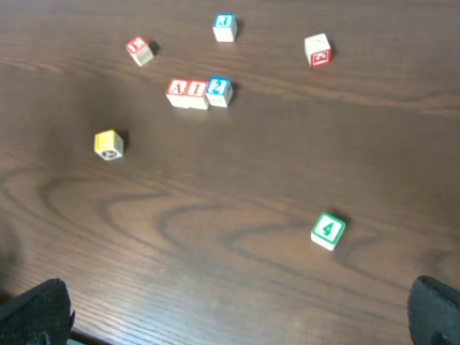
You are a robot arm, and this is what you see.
**Question:** Give the straight-line distance between the cube seen at (328, 228) and the tool tip. Use centimetres.
**Answer:** 32.0 cm.

